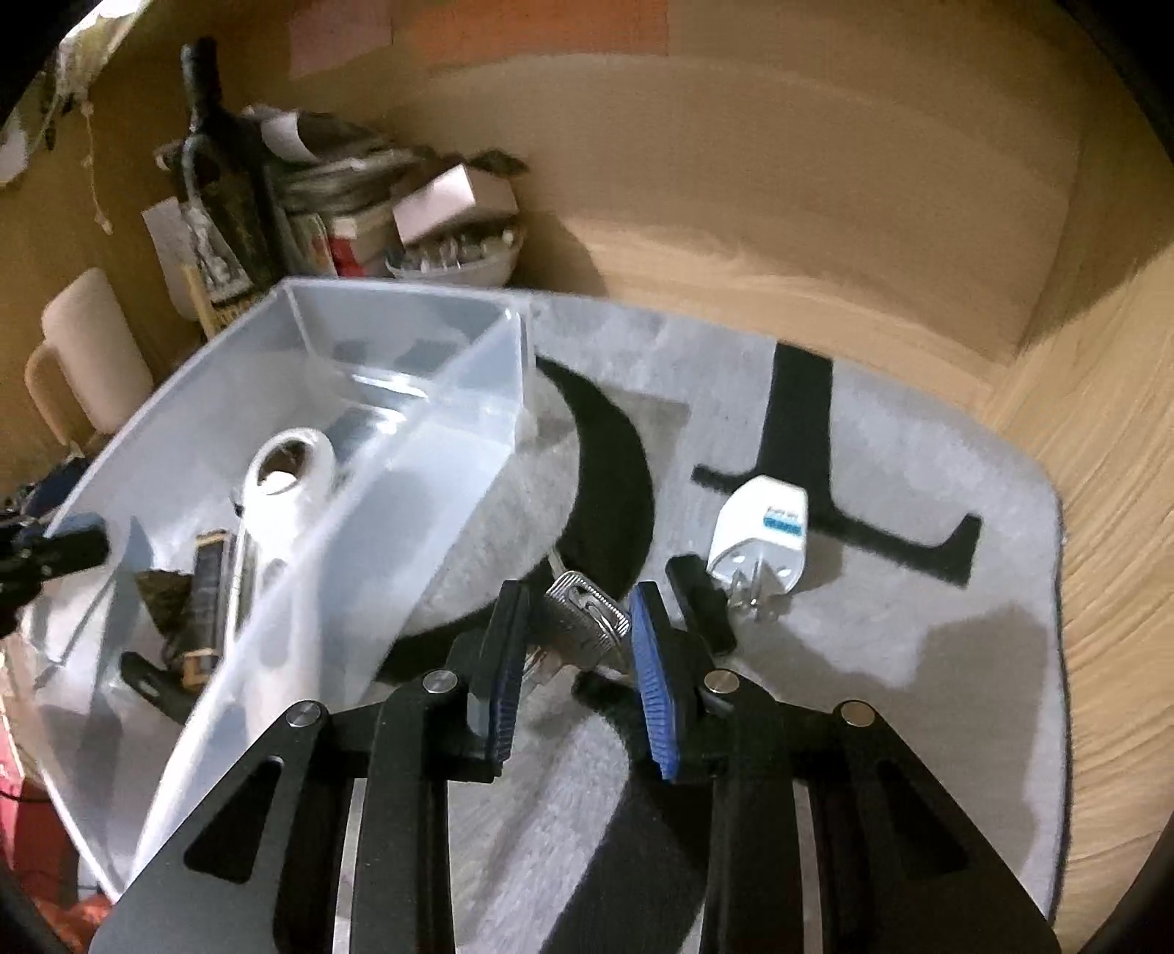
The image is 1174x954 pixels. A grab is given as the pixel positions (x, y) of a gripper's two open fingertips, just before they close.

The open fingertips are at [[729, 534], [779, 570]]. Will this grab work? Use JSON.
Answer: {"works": false, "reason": "too_narrow"}

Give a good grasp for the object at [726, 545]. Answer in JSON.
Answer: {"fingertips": [[690, 514], [817, 590]]}

